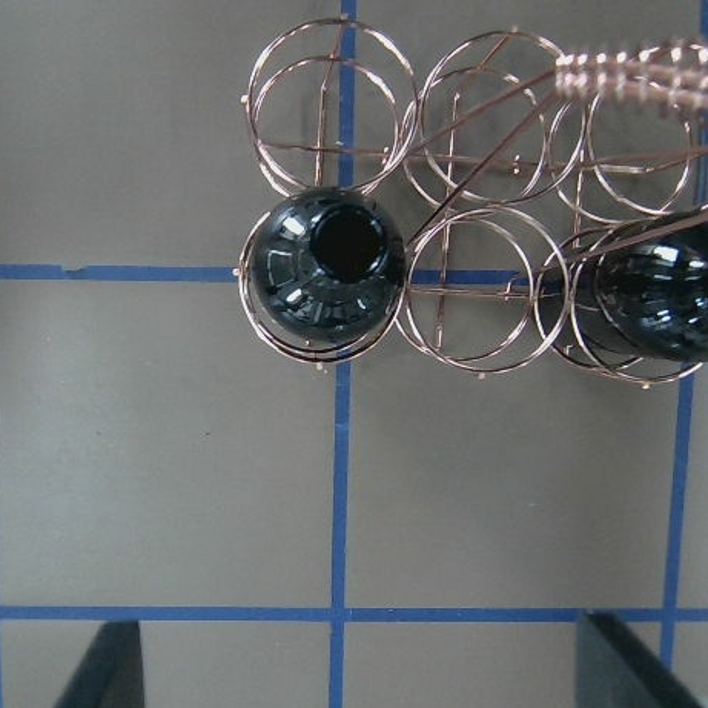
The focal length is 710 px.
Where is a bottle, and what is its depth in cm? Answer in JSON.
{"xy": [326, 261], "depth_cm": 22.6}
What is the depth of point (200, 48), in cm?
46.1
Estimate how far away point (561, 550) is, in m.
0.50
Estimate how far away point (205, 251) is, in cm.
47.5
